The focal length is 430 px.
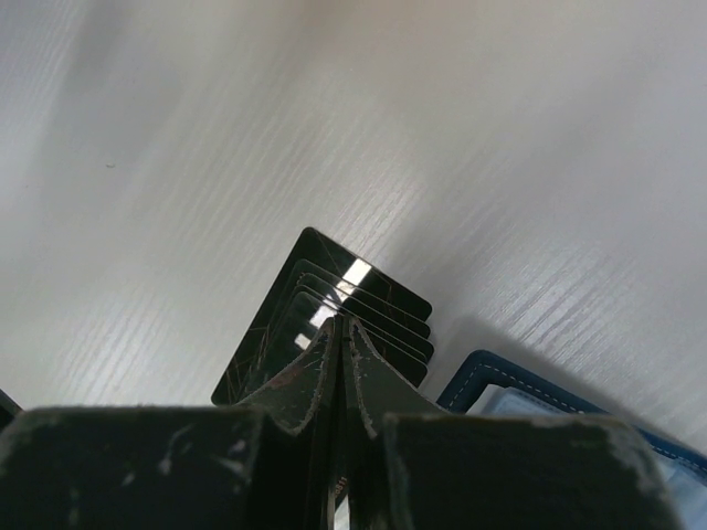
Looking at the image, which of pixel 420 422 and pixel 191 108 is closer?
pixel 420 422

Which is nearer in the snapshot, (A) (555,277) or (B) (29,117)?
(A) (555,277)

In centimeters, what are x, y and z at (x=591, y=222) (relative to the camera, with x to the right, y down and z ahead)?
(7.4, -1.4, 13.4)

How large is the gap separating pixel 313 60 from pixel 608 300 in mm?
124

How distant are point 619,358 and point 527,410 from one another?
0.126 ft

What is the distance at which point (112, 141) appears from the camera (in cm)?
16.7

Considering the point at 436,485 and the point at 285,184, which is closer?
the point at 436,485

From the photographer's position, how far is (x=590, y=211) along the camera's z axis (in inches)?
5.26

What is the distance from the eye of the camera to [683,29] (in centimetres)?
12.1

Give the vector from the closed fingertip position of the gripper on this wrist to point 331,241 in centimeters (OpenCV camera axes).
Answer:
(-0.4, -3.0, 0.5)

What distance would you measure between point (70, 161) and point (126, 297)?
0.059 metres

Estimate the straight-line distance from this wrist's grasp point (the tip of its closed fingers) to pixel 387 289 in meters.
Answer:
0.020

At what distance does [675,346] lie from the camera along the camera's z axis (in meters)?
0.135

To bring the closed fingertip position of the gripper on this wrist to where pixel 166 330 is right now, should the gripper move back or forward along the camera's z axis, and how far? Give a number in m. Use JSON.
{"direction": "forward", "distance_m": 0.027}

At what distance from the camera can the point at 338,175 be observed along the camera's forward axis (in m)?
0.149

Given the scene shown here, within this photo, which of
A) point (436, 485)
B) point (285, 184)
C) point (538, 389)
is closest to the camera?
point (436, 485)

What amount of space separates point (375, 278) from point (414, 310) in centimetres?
1.8

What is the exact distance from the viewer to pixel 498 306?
0.145m

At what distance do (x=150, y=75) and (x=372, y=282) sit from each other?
0.112 m

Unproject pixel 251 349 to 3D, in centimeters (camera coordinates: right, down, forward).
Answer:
(-4.0, 3.1, 16.9)

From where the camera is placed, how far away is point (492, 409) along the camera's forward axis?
5.14 inches

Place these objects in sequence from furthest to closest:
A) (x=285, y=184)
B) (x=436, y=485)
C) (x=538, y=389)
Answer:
(x=285, y=184) > (x=538, y=389) > (x=436, y=485)

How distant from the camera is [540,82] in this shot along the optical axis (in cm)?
13.1

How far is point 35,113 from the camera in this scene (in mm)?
172

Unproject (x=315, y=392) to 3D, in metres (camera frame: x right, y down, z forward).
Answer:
(-0.007, 0.024, 0.084)

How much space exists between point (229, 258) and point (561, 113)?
4.87 inches

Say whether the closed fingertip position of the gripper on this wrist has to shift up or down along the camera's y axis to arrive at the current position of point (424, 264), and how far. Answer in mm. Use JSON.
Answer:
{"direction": "up", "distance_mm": 22}
